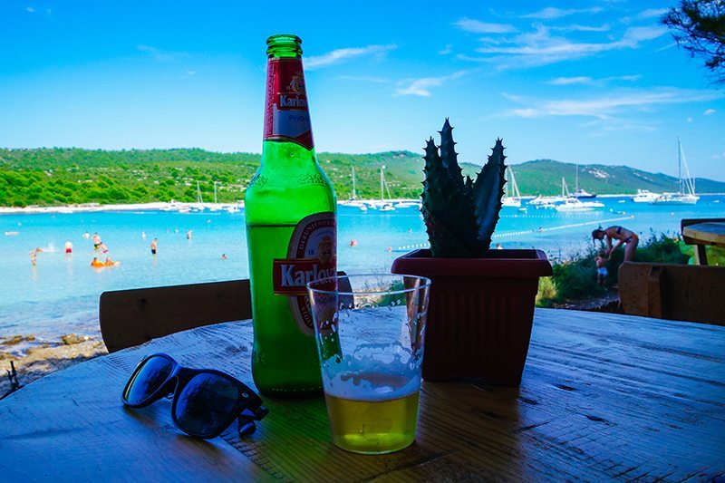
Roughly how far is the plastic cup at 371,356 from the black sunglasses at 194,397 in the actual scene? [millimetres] 134 mm
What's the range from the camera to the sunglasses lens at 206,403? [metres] Its depth is about 0.542 m.
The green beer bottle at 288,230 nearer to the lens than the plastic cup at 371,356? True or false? false
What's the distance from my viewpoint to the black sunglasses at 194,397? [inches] 21.4 in.
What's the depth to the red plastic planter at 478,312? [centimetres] It's 61.3 cm away.
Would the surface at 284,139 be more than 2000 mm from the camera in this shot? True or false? false
